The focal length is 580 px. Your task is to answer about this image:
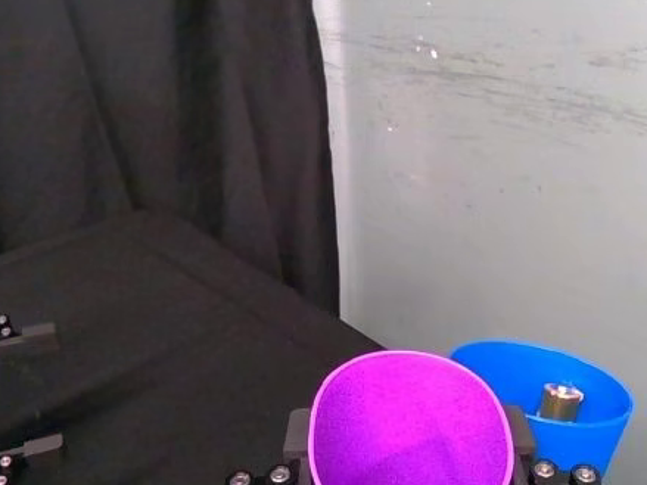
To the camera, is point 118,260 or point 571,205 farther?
point 118,260

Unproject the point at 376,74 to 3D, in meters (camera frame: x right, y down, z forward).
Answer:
(0.075, -0.235, 0.807)

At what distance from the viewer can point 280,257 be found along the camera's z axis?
3.123 ft

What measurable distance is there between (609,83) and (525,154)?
12.9 centimetres

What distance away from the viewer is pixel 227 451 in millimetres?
424

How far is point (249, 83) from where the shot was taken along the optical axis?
0.822 metres

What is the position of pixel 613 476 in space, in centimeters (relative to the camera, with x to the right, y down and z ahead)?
(38.2, 31.0, 73.7)

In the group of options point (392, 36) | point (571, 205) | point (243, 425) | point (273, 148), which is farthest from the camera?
point (273, 148)

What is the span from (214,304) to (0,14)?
1.321 feet

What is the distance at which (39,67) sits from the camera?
2.280ft

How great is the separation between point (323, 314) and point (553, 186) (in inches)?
12.03

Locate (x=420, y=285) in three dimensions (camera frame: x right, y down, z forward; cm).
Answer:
(15.3, 6.7, 90.3)

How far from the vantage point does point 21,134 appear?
71.5cm

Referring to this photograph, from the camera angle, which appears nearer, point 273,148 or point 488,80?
point 488,80

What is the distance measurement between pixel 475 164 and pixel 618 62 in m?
0.223

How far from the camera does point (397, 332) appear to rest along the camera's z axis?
3.273 ft

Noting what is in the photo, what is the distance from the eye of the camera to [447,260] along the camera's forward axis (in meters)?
0.833

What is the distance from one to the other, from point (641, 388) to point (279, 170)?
22.42 inches

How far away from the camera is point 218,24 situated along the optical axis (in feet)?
2.553

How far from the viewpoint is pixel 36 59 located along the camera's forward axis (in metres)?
0.691

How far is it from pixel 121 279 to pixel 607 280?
0.546 meters

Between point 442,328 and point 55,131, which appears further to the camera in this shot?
point 442,328

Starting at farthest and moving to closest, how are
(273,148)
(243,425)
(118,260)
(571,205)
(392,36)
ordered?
(273,148) → (392,36) → (118,260) → (571,205) → (243,425)
